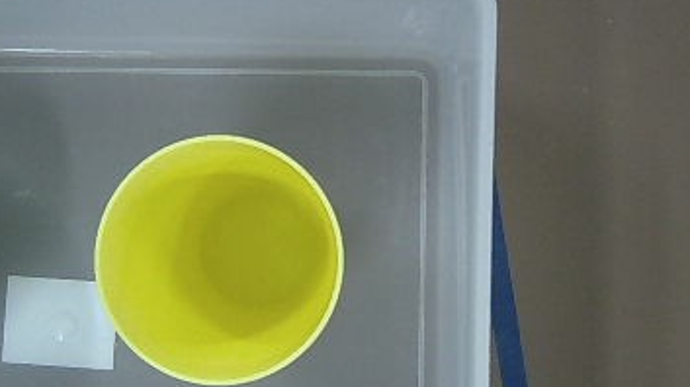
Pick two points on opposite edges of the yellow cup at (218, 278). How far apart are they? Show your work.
Physical size ≈ 7.8 cm
Edges: (218, 135), (218, 386)
Size in pixels = 386 - 135 = 251 px
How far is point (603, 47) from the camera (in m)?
0.359
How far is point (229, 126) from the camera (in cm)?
36.4
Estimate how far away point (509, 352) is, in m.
0.357
